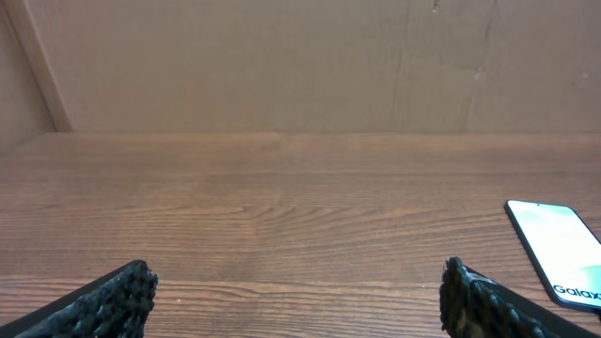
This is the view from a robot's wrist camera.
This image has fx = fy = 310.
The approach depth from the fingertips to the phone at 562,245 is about 18.6 cm.
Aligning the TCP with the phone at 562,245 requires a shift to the right.
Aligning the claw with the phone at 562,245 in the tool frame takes 28.1 cm to the right and 14.4 cm down.
